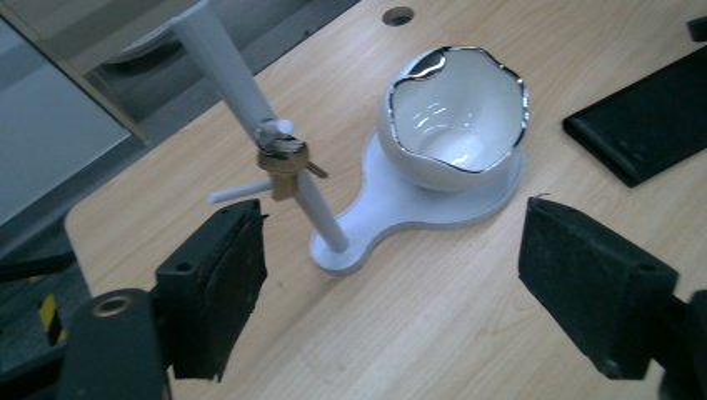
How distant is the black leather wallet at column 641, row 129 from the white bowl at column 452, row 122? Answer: Somewhere around 7.1 in.
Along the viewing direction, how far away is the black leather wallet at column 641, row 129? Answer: It's 13.9 in away.
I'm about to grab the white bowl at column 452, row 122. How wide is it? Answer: Best guess: 4.7 in.
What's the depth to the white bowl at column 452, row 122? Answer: Close to 15.6 in.
